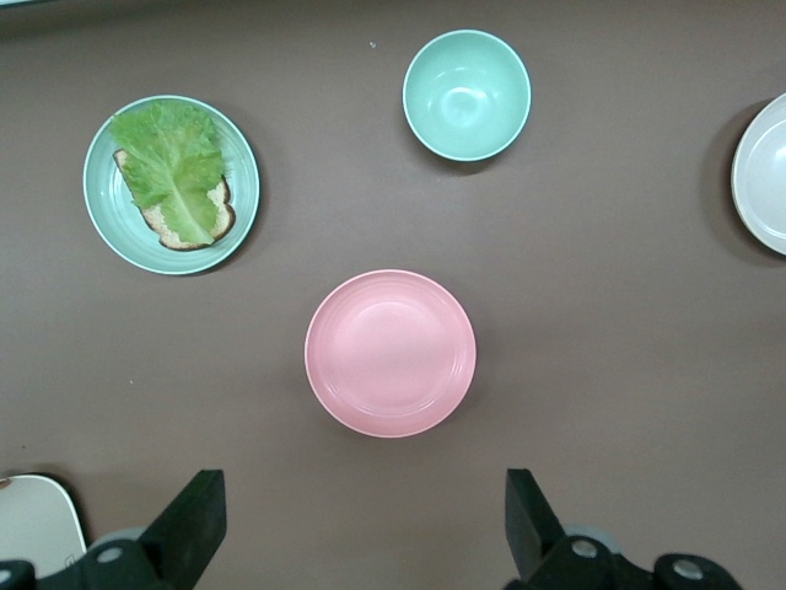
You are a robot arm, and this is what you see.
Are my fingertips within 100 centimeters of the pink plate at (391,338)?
yes
